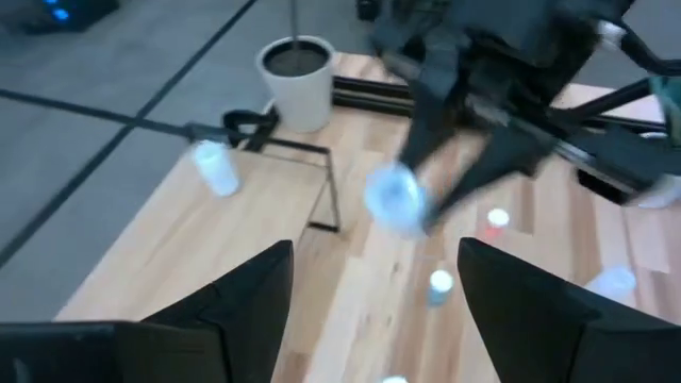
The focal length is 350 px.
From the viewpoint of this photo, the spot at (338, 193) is 59.2cm away.
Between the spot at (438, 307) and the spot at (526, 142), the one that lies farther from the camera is the spot at (438, 307).
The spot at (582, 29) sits 13.9cm from the camera.
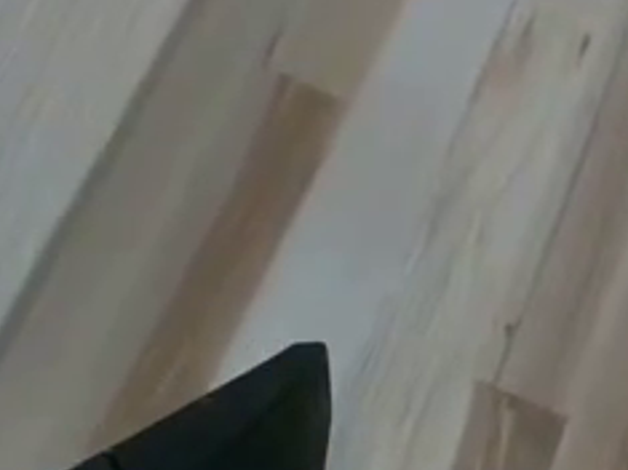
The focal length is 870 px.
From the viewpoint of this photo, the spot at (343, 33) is 37.6cm away.
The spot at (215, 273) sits 35.0cm from the camera.
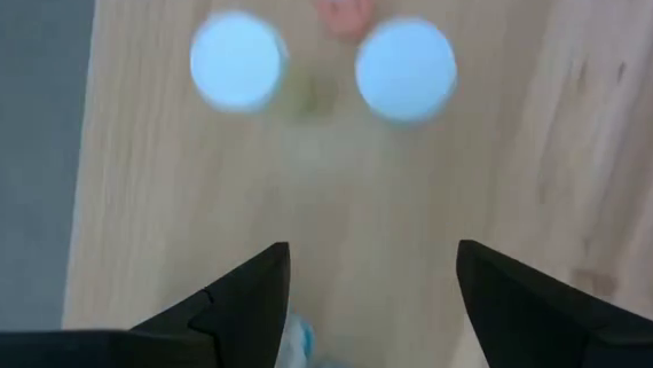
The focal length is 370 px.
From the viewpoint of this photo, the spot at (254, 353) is 7.5cm away.
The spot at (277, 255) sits 9.4cm from the camera.
